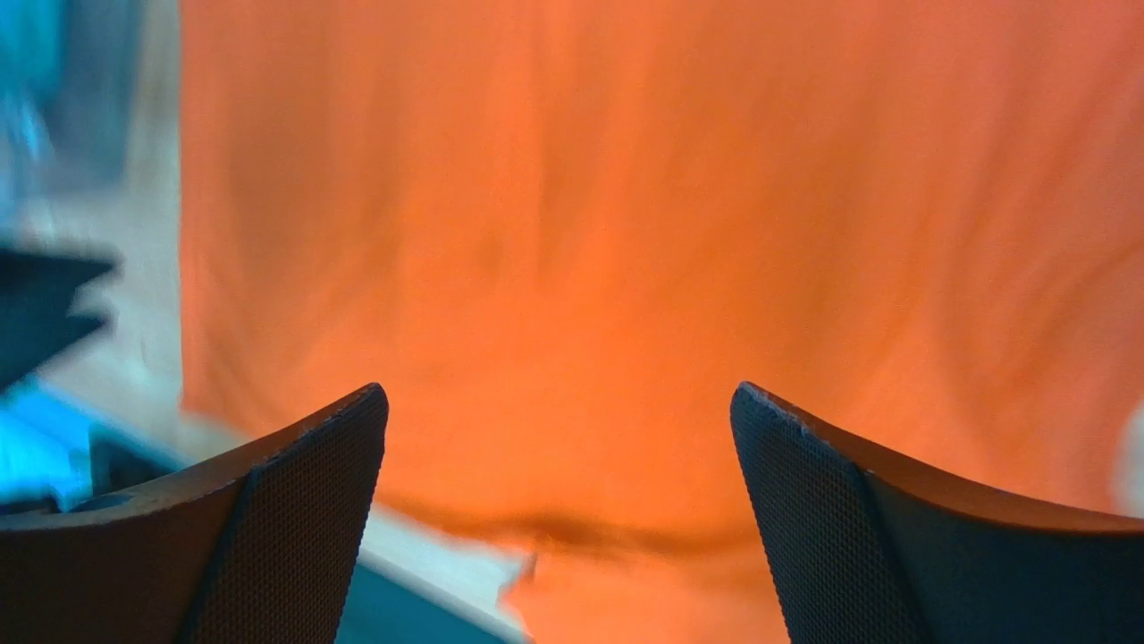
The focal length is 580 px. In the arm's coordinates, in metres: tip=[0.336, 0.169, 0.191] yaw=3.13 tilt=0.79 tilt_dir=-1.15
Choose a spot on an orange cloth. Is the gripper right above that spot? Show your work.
Orange cloth: at (561, 211)
Spot straight below the gripper: (692, 299)
Error right in the picture ~ -0.075 m
Error up in the picture ~ 0.046 m
Picture right, in the arm's axes = (cos(yaw), sin(yaw)) = (cos(3.13), sin(3.13)) = (-1.000, 0.012)
Picture up, in the arm's axes = (-sin(yaw), cos(yaw)) = (-0.012, -1.000)
Move = error right * picture right + error up * picture up = -0.075 * (-1.000, 0.012) + 0.046 * (-0.012, -1.000) = (0.074, -0.047) m
Target = tip + move = (0.336, 0.169) + (0.074, -0.047) = (0.410, 0.122) m
Length of the move = sqrt(0.074**2 + (-0.047)**2) = 0.088 m
Lined up (within 0.02 m)? 0.088 >= 0.02, so no
